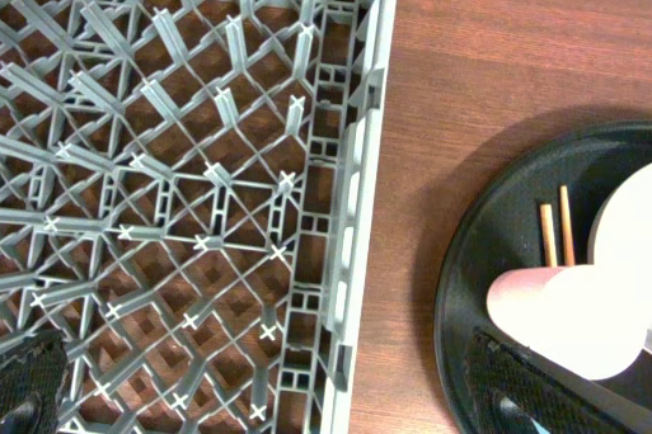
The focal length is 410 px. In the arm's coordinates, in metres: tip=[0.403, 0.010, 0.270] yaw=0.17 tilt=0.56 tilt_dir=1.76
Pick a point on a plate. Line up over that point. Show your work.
Plate: pixel (589, 160)
Going straight down, the gripper lands at: (271, 275)
Gap right in the image ≈ 0.289 m
Gap up in the image ≈ 0.107 m
Image right, in the arm's axes = (cos(yaw), sin(yaw)) = (cos(0.17), sin(0.17)) = (0.986, 0.169)
Image up, in the arm's axes = (-sin(yaw), cos(yaw)) = (-0.169, 0.986)
Move = gap right × image right + gap up × image up = 0.289 × (0.986, 0.169) + 0.107 × (-0.169, 0.986) = (0.267, 0.154) m
Target = tip + move = (0.403, 0.010) + (0.267, 0.154) = (0.670, 0.164) m
Distance to move = √(0.267² + 0.154²) = 0.308 m
Lined up before moving (within 0.02 m)? 0.308 ≥ 0.02, so no
